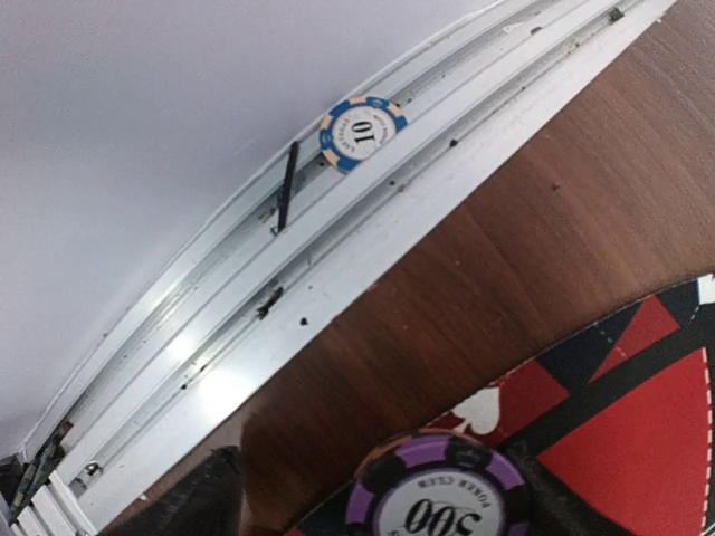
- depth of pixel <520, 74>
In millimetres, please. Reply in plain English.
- The estimated depth of pixel <520, 74> from the camera is 128 millimetres.
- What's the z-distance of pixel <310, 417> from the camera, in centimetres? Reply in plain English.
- Pixel <310, 417> sits 10.1 centimetres from the camera.
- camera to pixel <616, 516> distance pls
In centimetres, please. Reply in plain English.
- From where the picture was taken, pixel <616, 516> is about 8.7 centimetres away.
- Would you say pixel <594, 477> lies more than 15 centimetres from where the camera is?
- No
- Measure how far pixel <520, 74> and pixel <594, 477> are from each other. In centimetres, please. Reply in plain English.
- distance from pixel <520, 74> to pixel <594, 477> is roughly 14.8 centimetres
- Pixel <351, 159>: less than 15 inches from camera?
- Yes
